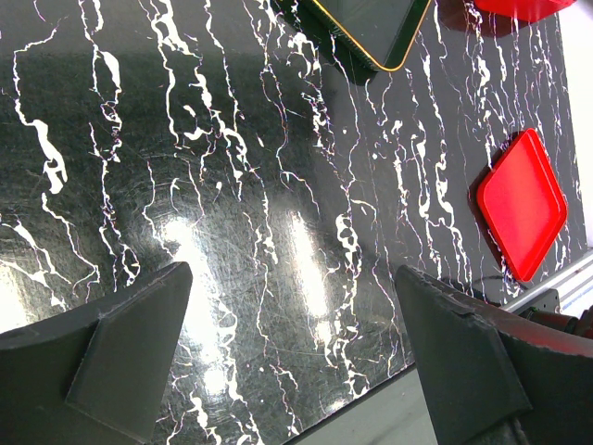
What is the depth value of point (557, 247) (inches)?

Maybe 25.0 inches.

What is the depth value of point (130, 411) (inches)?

Maybe 3.8 inches.

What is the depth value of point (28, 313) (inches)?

Maybe 9.8 inches.

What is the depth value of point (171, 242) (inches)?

Maybe 11.8 inches.

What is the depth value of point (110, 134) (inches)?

Maybe 10.9 inches.

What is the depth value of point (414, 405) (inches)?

Maybe 17.4 inches.

